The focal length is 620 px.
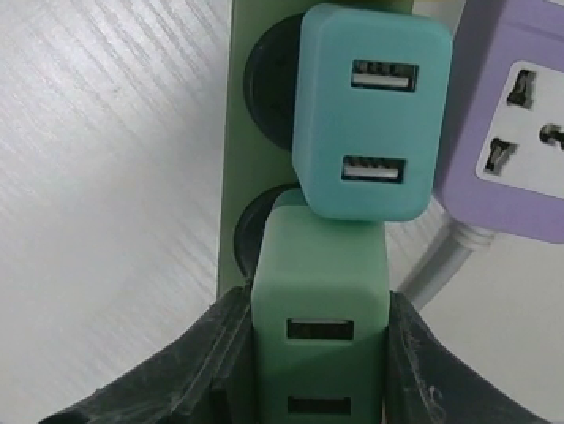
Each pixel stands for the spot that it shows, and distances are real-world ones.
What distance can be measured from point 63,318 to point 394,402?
0.541ft

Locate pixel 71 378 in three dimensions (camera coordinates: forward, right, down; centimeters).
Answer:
(22.6, -7.5, 6.0)

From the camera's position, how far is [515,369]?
0.230 meters

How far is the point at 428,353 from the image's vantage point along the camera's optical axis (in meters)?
0.101

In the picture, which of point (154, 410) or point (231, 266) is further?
point (231, 266)

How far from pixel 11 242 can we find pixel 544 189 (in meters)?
0.166

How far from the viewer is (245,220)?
0.173 metres

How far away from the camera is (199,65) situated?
18.8 cm

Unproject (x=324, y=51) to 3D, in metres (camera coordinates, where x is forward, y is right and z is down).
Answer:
(0.113, 0.008, -0.029)

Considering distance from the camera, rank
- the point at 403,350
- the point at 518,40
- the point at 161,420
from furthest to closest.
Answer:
the point at 518,40 > the point at 403,350 > the point at 161,420

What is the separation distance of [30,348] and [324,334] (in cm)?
14.6

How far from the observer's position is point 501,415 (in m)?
0.073

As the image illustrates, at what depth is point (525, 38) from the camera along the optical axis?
157 mm

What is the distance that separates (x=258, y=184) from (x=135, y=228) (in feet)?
0.181

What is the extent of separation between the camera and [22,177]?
7.85 inches

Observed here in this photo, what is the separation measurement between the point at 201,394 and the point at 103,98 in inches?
5.08

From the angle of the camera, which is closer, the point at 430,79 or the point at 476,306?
the point at 430,79

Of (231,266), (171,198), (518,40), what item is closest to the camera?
(518,40)

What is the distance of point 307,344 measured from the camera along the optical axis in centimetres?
10.4

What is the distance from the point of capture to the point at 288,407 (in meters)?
0.078

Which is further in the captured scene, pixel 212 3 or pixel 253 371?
pixel 212 3

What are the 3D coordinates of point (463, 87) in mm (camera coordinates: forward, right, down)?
(168, 50, -34)

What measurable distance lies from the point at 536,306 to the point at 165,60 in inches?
6.05
